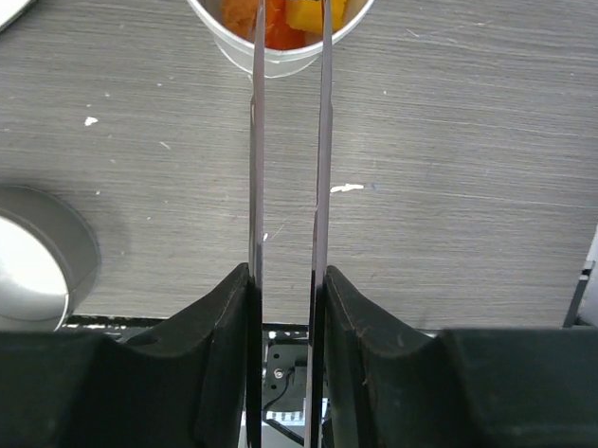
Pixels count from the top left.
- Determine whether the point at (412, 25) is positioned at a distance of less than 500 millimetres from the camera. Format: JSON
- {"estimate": true}
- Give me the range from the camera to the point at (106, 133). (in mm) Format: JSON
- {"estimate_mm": 321}
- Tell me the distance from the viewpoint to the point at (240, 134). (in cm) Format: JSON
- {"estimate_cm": 33}
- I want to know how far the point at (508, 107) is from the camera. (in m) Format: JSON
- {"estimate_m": 0.35}
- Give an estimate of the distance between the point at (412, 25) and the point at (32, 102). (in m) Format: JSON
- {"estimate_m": 0.33}
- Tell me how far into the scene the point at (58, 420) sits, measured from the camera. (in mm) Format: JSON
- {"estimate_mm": 29}
